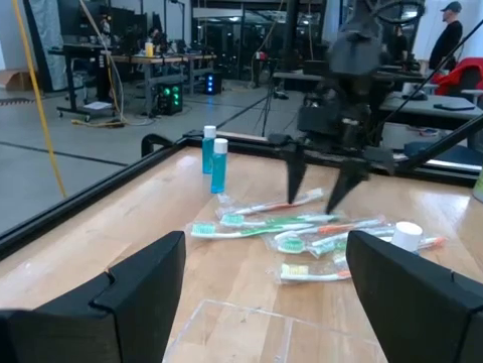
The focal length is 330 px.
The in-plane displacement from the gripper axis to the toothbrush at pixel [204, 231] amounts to 5.3 cm to the left and 15.8 cm down.
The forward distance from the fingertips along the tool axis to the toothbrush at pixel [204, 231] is 30.3 cm.
